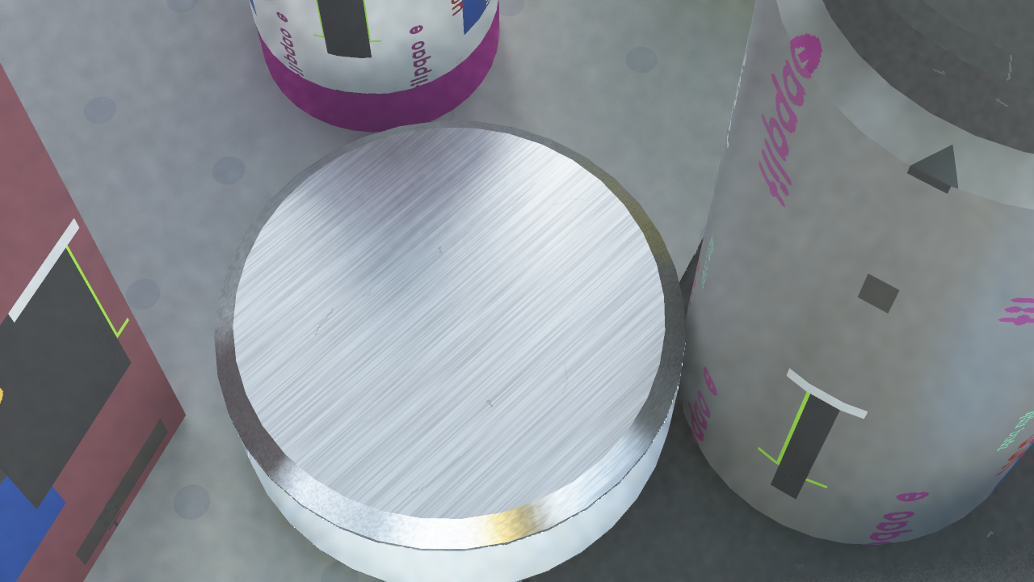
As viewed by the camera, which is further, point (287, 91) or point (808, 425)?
point (287, 91)

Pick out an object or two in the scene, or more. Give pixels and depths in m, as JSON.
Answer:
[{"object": "can", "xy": [451, 352], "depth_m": 0.275}]

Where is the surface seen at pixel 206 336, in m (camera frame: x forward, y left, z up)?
(0.315, 0.063, -0.009)

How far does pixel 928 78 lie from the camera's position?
170mm

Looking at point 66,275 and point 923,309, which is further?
point 66,275

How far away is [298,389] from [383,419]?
16 mm

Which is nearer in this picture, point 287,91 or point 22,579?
point 22,579

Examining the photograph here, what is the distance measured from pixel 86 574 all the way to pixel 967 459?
0.526 ft

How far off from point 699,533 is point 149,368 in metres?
0.107

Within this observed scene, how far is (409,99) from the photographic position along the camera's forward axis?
32.7 centimetres

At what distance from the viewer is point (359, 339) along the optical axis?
0.276 meters

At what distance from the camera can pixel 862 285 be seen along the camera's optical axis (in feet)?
0.679

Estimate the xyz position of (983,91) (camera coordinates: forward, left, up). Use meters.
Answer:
(0.166, -0.050, 0.021)

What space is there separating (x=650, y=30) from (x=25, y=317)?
167 mm

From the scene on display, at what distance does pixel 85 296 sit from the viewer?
0.806ft

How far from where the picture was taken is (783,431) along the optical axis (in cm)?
25.9

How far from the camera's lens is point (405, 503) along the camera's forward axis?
0.263 metres

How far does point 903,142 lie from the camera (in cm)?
17.9
